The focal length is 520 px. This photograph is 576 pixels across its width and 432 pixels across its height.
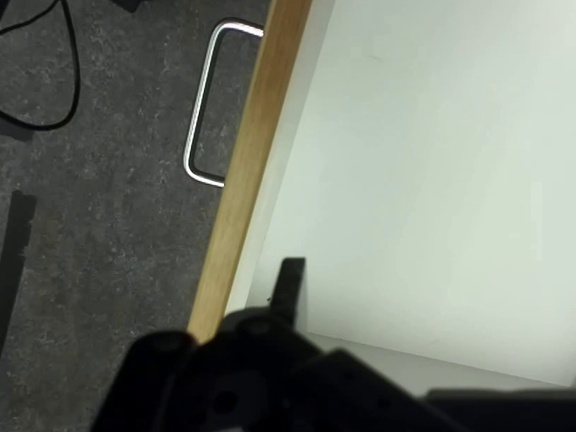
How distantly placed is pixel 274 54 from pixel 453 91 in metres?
0.19

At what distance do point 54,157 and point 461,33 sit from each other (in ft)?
3.21

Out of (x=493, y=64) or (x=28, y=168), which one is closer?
(x=493, y=64)

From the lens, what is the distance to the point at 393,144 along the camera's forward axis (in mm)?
403

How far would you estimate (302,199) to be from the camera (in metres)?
0.42

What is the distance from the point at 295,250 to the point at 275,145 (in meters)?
0.16

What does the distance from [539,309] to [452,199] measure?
0.14 meters

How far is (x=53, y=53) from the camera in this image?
1.06 metres

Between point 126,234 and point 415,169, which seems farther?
point 126,234

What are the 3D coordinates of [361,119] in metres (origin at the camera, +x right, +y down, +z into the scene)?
(0.057, -0.075, 0.394)

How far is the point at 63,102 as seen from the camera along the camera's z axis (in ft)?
3.59

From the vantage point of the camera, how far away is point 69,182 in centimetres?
115.7

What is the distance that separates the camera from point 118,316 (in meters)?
1.29

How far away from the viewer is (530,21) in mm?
368

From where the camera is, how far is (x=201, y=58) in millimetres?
1064

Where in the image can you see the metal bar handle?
(198, 105)

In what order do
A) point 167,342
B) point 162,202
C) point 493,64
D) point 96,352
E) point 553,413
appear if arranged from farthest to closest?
point 96,352
point 162,202
point 493,64
point 167,342
point 553,413

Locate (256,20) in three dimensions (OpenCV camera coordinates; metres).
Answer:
(-0.060, -0.390, 1.038)
